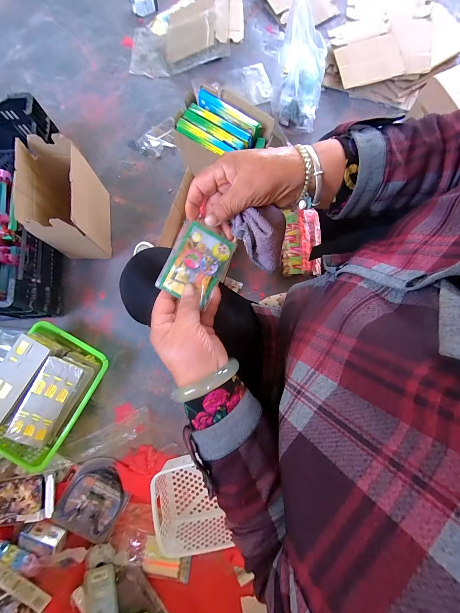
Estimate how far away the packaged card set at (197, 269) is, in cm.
28.5
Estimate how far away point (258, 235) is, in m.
0.27
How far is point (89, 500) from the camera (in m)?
0.66
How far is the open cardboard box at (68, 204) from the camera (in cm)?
72.8
